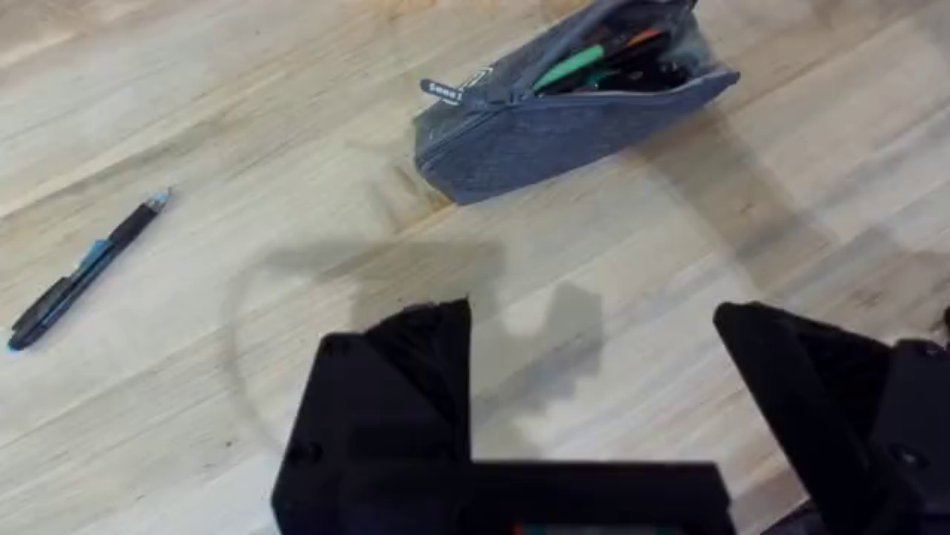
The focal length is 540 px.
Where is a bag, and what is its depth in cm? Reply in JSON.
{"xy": [512, 131], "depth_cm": 35.1}
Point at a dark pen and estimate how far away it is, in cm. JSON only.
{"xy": [64, 292], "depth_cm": 36.7}
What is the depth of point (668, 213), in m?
0.442
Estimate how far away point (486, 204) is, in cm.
42.0
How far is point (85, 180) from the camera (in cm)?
37.7
